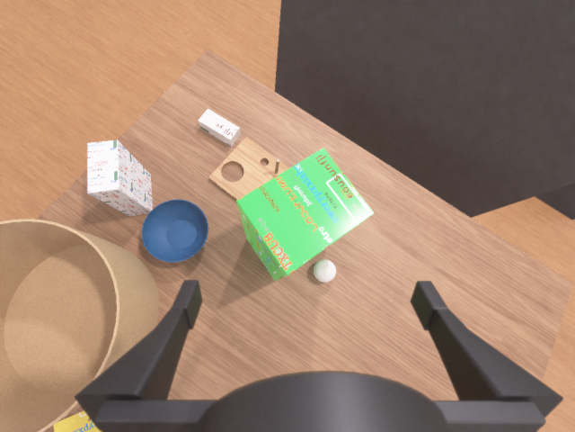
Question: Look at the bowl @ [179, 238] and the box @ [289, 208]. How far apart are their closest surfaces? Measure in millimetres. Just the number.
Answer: 64

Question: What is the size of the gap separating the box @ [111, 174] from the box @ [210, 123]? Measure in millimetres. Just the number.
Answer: 136

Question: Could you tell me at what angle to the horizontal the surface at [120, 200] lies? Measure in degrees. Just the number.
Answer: 90

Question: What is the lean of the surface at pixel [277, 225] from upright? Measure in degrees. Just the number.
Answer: 90

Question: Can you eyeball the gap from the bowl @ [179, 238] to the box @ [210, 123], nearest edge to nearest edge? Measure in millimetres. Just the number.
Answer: 145

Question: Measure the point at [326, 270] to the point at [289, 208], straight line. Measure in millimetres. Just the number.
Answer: 213

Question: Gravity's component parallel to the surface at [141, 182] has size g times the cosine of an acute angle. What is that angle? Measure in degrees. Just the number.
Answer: 0

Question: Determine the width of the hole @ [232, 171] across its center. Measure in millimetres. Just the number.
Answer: 44

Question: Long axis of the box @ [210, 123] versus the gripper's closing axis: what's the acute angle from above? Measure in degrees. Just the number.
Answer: 31

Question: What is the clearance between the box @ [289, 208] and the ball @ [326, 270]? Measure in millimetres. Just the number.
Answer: 15

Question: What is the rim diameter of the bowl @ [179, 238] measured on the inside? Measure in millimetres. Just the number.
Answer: 106

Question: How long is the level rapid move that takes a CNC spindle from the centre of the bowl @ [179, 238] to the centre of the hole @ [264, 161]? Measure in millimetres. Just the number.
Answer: 208

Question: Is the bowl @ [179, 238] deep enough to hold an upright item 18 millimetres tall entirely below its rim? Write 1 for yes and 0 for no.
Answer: 1

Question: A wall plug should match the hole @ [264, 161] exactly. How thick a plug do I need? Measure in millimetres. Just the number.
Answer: 17

